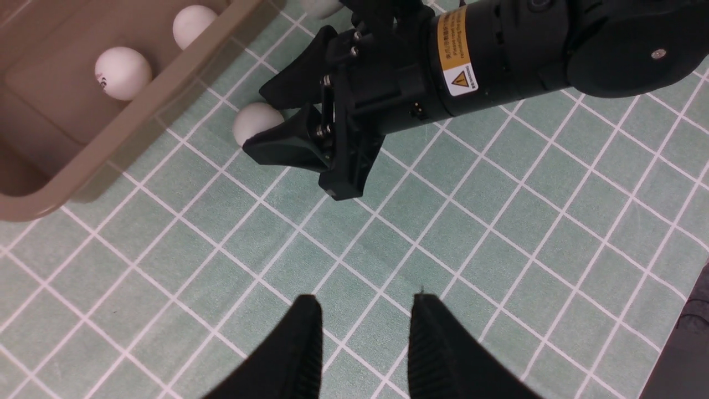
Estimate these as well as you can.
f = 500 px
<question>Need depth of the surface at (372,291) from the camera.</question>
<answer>About 0.367 m</answer>
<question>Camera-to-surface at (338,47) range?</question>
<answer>About 0.264 m</answer>
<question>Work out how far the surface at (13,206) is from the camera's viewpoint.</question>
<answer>About 0.280 m</answer>
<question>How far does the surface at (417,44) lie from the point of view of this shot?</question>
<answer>About 0.250 m</answer>
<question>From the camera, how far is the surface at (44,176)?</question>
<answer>About 0.366 m</answer>
